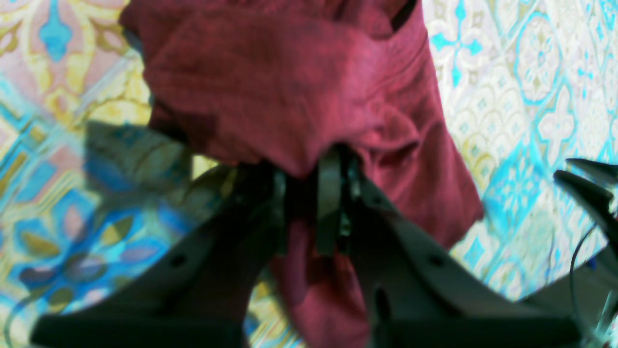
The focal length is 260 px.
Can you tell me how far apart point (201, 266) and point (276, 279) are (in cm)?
11.0

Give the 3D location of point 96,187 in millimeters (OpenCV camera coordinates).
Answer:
(-102, 5, 122)

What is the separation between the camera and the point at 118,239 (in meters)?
0.129

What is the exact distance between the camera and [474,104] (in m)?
0.228

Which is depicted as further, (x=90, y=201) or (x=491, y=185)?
(x=491, y=185)

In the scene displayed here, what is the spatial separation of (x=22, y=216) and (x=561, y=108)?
455 mm

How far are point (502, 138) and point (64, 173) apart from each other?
1.075 ft

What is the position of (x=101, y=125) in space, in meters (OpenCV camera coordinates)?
(-0.096, -0.023, 0.119)

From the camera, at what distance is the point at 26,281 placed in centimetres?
11.7

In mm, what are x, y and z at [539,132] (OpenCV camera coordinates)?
(245, -48, 282)

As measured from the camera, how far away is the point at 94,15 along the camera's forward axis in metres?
0.111

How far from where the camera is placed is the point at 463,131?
0.227 meters

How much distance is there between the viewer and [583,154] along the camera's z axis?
1.114ft

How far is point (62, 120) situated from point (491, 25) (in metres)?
0.298

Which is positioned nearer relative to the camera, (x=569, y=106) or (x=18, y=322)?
(x=18, y=322)

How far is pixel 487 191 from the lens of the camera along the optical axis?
259 millimetres

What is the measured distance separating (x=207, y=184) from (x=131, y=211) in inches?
1.49

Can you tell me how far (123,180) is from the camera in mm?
126

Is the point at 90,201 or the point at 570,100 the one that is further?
the point at 570,100

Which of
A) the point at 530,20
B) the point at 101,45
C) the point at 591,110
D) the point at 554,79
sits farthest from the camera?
the point at 591,110

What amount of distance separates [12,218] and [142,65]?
0.087 m

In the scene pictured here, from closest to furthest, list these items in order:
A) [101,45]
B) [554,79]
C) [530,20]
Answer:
1. [101,45]
2. [530,20]
3. [554,79]

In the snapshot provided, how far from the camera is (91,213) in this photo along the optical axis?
0.123m
